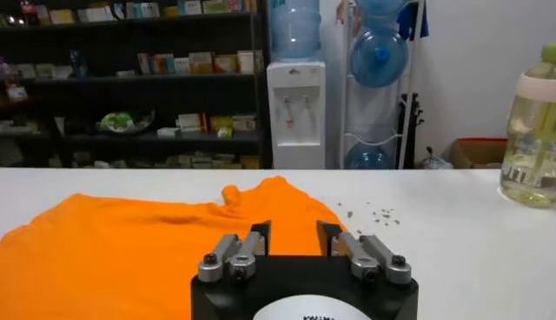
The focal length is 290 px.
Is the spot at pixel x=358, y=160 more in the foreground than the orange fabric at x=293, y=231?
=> nope
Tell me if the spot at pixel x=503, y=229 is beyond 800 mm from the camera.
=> nope
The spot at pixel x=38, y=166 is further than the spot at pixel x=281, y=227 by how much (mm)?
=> 1811 mm
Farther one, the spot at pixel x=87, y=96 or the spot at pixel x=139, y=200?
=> the spot at pixel x=87, y=96
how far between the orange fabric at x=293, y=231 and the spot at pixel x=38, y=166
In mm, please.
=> 2662 mm
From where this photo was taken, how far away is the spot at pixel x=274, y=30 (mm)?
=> 1463 mm
